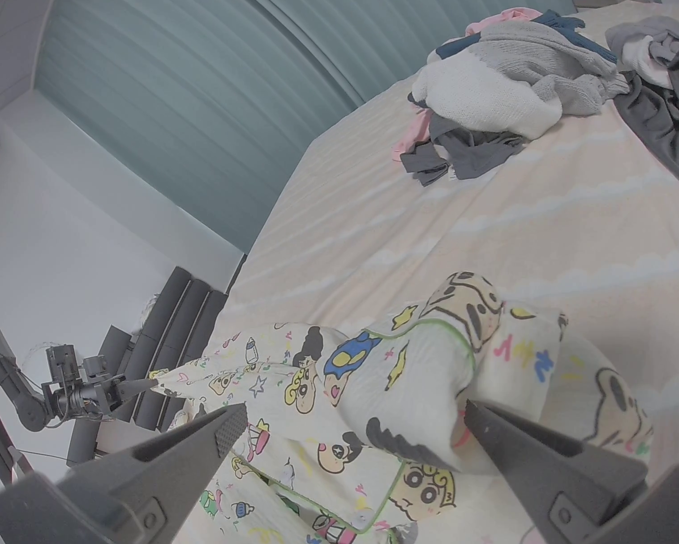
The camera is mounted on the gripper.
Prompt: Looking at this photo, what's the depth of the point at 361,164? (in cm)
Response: It's about 45.5 cm away.

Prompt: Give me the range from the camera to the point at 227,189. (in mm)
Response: Around 1670 mm.

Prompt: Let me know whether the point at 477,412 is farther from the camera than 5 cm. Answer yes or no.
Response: Yes.

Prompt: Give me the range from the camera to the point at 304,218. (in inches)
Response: The point at 304,218 sits about 19.3 in away.

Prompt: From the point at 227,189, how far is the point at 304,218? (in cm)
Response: The distance is about 151.9 cm.

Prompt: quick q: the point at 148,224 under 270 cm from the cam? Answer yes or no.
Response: Yes.

